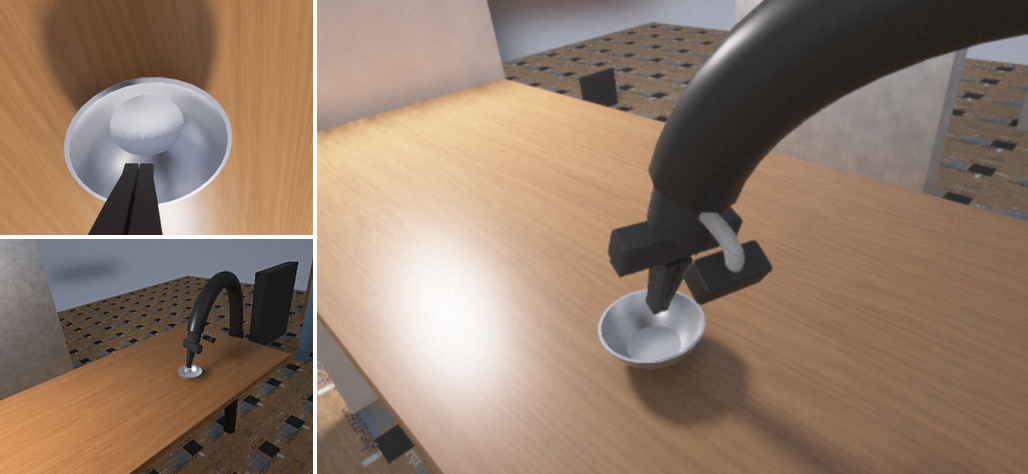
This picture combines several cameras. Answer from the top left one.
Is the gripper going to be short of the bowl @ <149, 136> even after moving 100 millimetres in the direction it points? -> No
